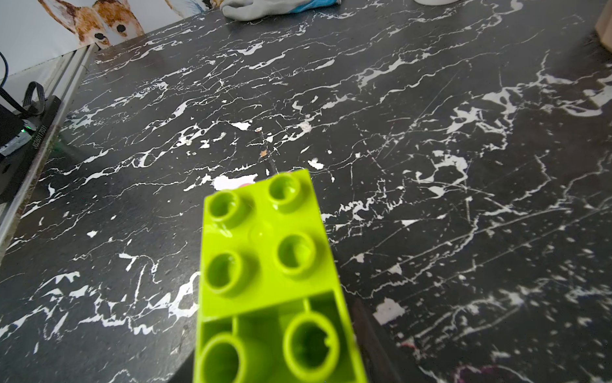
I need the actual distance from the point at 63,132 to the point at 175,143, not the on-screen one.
0.187m
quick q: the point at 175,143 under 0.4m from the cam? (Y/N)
Y
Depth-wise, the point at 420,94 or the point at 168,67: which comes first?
the point at 420,94
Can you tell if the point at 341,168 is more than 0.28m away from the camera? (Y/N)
N
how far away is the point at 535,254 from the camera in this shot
0.133m
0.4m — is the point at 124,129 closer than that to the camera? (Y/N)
Y
